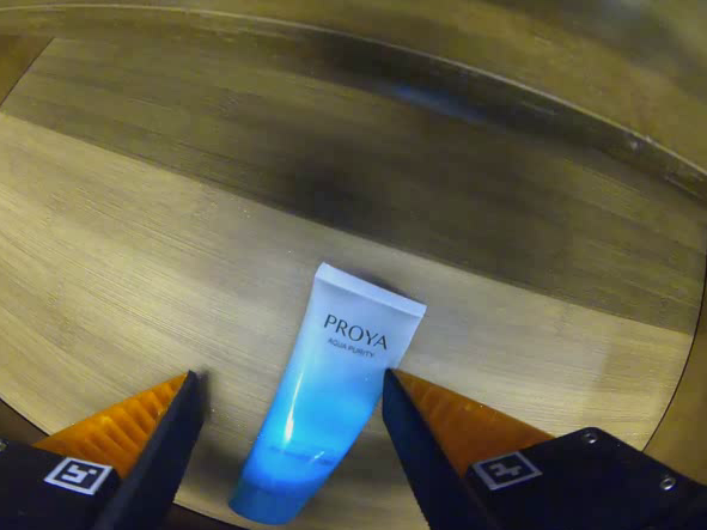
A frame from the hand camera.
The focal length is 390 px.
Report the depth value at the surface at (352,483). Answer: 143 mm.
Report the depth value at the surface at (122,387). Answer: 138 mm.
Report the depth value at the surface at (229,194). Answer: 154 mm.
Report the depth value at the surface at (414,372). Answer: 150 mm.
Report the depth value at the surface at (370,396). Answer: 137 mm.
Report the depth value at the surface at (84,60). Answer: 158 mm.
